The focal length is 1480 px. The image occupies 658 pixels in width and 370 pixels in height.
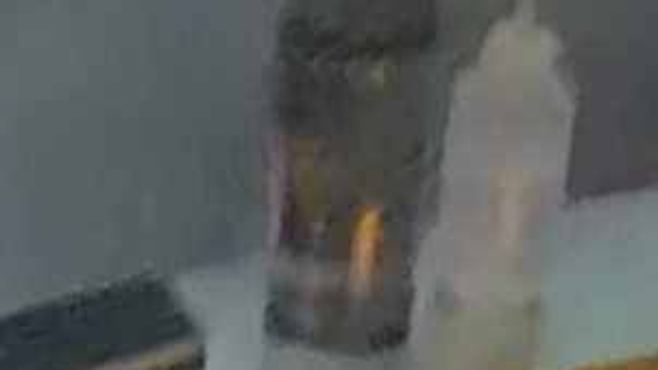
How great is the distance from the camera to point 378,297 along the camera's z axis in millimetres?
914

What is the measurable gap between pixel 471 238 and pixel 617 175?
182 millimetres

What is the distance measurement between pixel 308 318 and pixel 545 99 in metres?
0.194

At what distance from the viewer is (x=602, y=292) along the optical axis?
3.643 ft

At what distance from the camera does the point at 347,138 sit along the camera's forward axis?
87.2 centimetres

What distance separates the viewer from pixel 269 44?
2.871ft

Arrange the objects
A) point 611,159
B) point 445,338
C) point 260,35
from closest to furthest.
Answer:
1. point 260,35
2. point 445,338
3. point 611,159

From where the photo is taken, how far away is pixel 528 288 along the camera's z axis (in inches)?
38.08

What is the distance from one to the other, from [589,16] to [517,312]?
197 millimetres

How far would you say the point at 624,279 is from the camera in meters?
1.109

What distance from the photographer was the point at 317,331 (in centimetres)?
88.7

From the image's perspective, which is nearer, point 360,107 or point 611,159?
point 360,107

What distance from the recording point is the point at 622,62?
100.8cm

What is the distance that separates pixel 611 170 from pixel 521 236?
0.479 ft

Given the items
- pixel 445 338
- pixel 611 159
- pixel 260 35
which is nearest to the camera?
pixel 260 35

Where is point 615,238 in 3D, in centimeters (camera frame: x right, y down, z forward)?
(20.8, 3.9, 109.8)

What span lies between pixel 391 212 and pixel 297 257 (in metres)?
0.063

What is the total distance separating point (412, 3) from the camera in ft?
2.795

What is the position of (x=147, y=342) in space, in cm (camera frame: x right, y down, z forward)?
(-9.8, 8.5, 79.7)

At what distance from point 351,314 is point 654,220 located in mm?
298

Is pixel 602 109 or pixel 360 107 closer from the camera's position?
pixel 360 107

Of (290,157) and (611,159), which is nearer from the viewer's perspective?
(290,157)

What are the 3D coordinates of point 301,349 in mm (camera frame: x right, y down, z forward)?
(-16, 97, 882)
